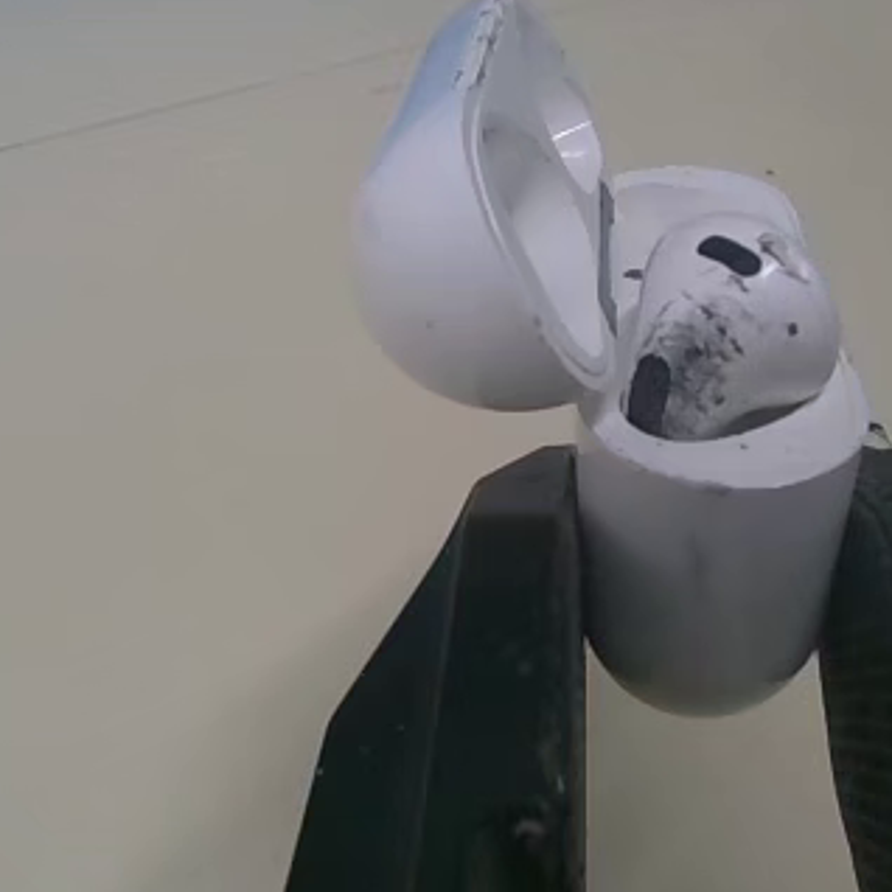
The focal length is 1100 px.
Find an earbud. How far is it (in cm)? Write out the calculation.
Location: (739, 332)
Opposite edges: (727, 432), (746, 217)
Size in the image = sqrt((746 - 727)^2 + (432 - 217)^2) = 216 px
Real size ≈ 1.5 cm
Distance = focal length * real size / size in the image = 1100 * 1.5 / 216 = 7.6 cm
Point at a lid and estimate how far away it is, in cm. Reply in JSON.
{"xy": [483, 206], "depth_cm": 6.6}
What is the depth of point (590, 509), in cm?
7.7
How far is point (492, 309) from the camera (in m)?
0.067
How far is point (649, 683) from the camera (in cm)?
8.2
